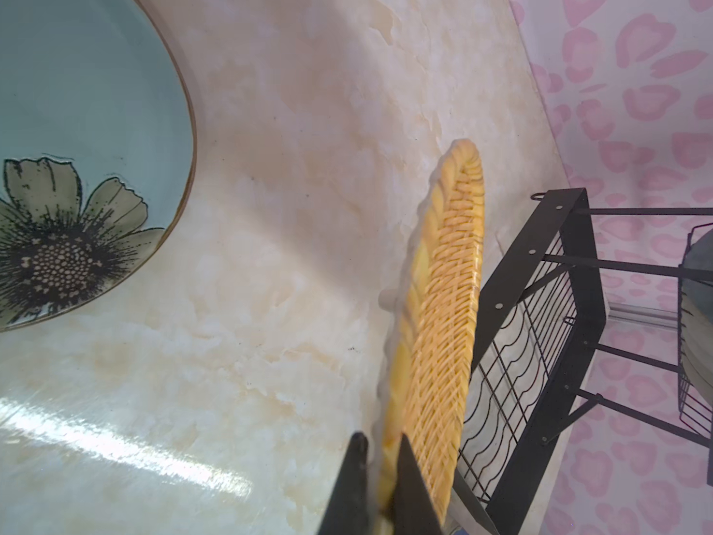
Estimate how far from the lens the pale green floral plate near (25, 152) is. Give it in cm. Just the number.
17.9
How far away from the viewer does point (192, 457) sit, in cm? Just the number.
24.8
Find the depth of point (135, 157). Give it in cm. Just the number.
20.2
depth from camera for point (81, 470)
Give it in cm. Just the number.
21.2
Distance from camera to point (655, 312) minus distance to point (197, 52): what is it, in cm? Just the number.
53.4
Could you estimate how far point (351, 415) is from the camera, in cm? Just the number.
32.9
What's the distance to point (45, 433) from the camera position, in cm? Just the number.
20.0
